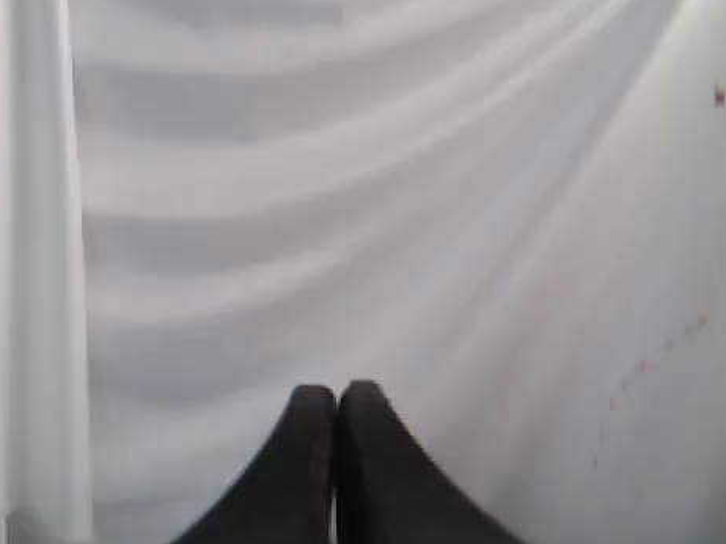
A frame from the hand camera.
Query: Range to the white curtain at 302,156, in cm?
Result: Roughly 70.9 cm.
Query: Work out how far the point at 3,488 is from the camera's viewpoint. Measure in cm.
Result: 70.5 cm or so.
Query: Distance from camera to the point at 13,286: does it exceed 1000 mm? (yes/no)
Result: No
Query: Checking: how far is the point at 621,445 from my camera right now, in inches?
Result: I'd estimate 32.4 in.
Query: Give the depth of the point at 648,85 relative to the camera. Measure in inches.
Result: 30.8 in from the camera.
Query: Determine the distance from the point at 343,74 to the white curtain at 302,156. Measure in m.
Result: About 0.082 m, straight-line.
